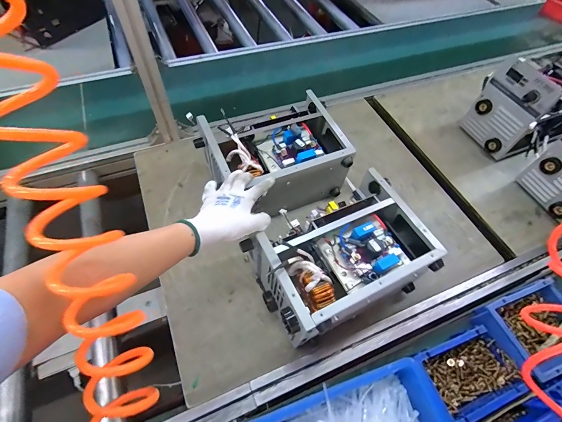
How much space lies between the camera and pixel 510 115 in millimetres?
745

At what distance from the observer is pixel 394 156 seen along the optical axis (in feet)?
2.689

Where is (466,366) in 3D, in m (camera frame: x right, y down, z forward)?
(0.305, 0.255, 0.487)

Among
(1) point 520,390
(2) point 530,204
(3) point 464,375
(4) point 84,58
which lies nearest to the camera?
(1) point 520,390

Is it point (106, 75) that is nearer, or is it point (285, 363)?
point (285, 363)

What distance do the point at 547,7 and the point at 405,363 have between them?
188.1 cm

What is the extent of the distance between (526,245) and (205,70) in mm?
1070

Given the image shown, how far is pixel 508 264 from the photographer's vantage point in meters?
0.651

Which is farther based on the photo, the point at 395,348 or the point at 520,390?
the point at 395,348

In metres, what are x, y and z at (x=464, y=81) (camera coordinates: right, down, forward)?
(0.661, -0.465, 1.067)

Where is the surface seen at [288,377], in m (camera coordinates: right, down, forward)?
(0.013, 0.288, 0.514)

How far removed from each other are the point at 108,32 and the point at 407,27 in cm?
126.3

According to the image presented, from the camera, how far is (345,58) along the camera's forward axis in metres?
1.163

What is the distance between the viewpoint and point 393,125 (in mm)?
871

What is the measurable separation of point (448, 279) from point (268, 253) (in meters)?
0.417

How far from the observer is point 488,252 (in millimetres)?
657

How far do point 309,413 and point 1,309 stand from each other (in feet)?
1.345

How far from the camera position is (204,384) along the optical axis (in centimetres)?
50.0

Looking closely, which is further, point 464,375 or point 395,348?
point 395,348

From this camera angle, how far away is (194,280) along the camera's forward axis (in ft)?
1.966

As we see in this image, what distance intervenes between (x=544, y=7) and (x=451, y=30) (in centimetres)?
50.4

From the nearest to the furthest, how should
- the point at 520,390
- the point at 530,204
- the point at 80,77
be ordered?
the point at 520,390, the point at 530,204, the point at 80,77

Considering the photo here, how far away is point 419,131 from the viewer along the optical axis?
87.8 centimetres
